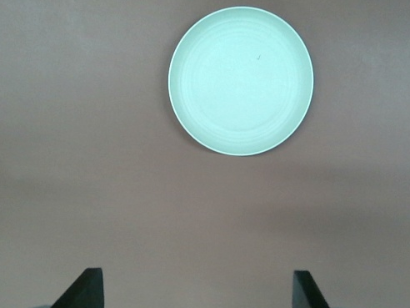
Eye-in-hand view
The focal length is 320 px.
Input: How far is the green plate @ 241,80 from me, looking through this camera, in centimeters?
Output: 51.7 cm from the camera.
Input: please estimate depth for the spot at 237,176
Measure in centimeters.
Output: Somewhere near 55.5 cm.
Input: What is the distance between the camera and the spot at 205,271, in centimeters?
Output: 59.3 cm from the camera.
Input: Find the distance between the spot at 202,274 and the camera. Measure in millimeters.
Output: It's roughly 595 mm from the lens.
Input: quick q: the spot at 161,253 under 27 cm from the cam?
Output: no
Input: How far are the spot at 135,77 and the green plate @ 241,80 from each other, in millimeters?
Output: The distance is about 172 mm.
